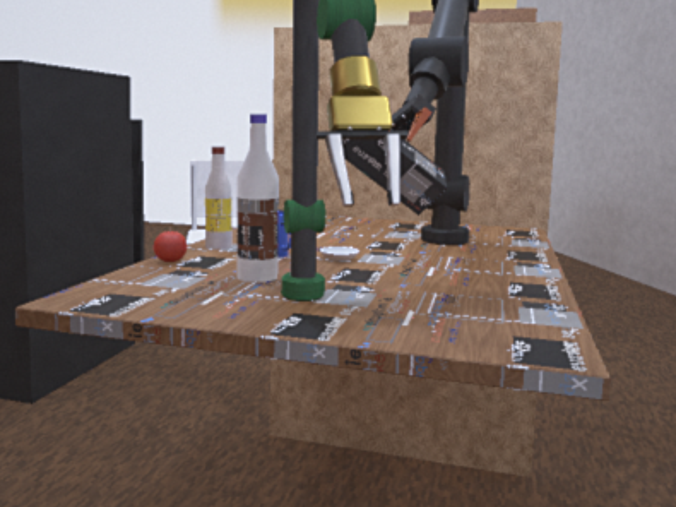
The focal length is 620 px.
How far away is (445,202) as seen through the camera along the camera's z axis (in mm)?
1513

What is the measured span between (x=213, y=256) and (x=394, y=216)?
738 mm

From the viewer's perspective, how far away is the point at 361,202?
1.926 metres

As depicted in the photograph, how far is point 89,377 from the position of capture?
2.584 m

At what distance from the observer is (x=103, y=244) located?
104.49 inches

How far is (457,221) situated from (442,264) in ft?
0.874

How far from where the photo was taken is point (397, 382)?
6.591ft

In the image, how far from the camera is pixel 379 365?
0.806m

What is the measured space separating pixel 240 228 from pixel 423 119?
378 mm

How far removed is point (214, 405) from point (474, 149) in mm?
1352

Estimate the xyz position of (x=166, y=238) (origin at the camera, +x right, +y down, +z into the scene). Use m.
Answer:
(-0.341, -0.030, 1.232)

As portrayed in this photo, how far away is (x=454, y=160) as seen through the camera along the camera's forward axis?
58.87 inches

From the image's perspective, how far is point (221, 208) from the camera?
138.2cm

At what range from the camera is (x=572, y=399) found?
8.233 ft

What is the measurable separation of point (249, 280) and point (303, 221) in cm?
19.9

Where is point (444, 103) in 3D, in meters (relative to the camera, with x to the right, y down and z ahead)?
(0.256, -0.362, 1.472)

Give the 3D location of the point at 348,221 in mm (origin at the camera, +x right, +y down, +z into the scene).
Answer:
(31, -97, 1851)
